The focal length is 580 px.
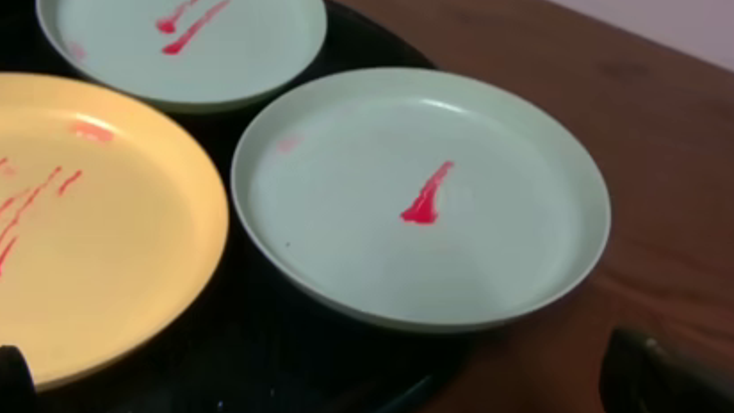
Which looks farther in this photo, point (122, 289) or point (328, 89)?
point (328, 89)

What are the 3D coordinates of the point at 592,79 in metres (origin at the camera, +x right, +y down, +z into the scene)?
(0.181, -0.104, 0.487)

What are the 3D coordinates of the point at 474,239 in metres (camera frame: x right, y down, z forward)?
(0.054, 0.016, 0.304)

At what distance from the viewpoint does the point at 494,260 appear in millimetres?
296

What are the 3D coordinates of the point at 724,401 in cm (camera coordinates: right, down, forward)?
(4.2, 2.3, 7.5)

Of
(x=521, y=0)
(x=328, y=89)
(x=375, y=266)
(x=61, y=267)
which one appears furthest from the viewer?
(x=521, y=0)

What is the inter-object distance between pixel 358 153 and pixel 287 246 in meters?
0.077

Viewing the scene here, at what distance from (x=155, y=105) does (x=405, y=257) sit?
6.28 inches

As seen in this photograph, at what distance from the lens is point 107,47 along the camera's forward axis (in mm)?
335

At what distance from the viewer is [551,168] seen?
32.8 cm

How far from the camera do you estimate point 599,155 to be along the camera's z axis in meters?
0.413

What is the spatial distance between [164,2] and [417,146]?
19.6 centimetres

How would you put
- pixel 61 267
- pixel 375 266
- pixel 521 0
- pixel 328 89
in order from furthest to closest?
pixel 521 0 → pixel 328 89 → pixel 375 266 → pixel 61 267

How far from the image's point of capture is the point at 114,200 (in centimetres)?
26.9

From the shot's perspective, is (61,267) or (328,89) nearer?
(61,267)

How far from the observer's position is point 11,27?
0.338m

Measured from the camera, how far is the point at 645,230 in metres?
0.372

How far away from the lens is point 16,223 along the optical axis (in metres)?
0.244

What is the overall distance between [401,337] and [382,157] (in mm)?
104

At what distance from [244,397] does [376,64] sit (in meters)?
0.245

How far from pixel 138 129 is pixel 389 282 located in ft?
0.498

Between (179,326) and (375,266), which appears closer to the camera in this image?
(179,326)

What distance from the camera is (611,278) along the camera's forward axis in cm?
33.6
